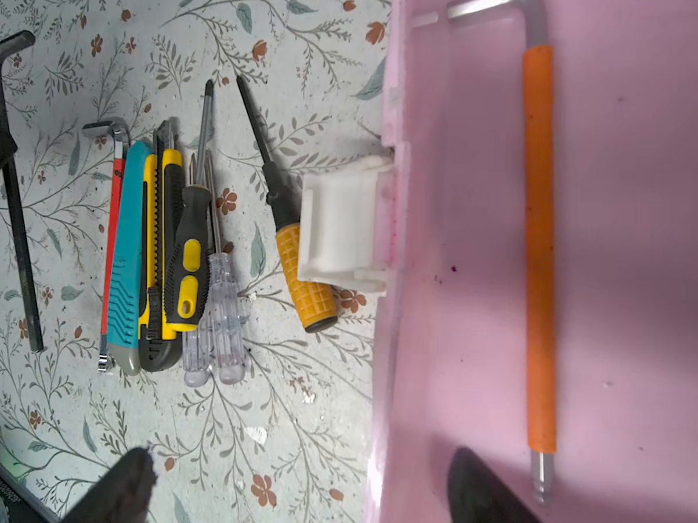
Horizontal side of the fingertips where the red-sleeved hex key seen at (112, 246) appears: left
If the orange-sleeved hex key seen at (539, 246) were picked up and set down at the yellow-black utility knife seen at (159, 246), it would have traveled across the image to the left.
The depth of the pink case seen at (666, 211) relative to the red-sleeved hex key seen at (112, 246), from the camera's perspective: closer.
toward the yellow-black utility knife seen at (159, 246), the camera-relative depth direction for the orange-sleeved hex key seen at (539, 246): farther
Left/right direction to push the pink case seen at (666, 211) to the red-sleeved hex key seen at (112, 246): left.
